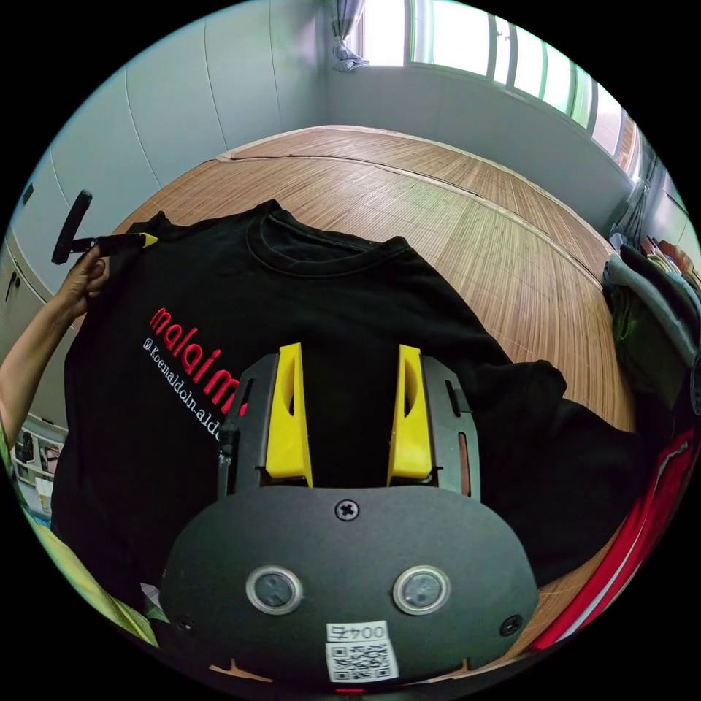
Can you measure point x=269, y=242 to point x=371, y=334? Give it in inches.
Roughly 8.0in
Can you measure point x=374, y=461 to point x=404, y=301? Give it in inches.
Roughly 6.3in
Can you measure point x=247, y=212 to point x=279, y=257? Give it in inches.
Roughly 6.5in
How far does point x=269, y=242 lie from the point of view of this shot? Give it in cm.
Roughly 25.4cm
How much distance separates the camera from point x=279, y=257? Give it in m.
Roughly 0.240m
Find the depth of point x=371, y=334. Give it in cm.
Roughly 19.7cm
